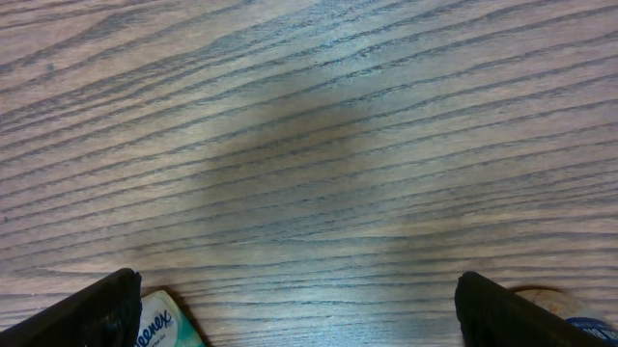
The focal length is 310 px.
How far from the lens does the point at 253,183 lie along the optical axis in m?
0.16

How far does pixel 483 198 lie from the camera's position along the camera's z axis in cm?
15.2

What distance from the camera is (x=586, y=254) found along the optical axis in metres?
0.16

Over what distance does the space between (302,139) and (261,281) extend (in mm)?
79

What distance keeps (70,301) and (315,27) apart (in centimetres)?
13.2

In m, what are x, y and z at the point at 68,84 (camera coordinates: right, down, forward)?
(-0.116, -0.043, 0.150)

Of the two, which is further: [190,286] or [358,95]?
[190,286]

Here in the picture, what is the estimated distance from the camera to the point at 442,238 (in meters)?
0.16

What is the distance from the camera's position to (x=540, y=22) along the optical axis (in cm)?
13.6

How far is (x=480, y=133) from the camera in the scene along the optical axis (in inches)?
5.77

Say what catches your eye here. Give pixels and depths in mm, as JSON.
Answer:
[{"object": "tissue pack", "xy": [162, 326], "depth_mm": 150}, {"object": "wood-grain table", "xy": [309, 145], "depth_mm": 151}]

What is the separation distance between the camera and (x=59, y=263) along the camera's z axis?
16.9cm

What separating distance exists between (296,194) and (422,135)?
0.07 metres

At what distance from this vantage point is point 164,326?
15.1cm

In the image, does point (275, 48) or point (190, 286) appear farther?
point (190, 286)

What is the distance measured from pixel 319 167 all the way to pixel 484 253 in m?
0.10

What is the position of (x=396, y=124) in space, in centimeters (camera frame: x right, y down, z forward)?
(4.3, -2.2, 14.7)
